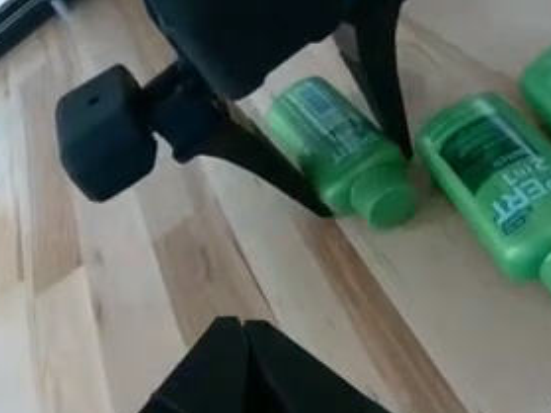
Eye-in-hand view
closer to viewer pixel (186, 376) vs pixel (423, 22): Pixel (186, 376).
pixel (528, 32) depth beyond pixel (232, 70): 0.111 meters.
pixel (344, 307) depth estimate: 0.263 meters.
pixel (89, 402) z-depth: 0.291 meters.
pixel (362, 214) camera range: 0.270 meters.
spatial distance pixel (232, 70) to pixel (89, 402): 0.177 meters.
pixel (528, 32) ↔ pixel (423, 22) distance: 0.057 meters.
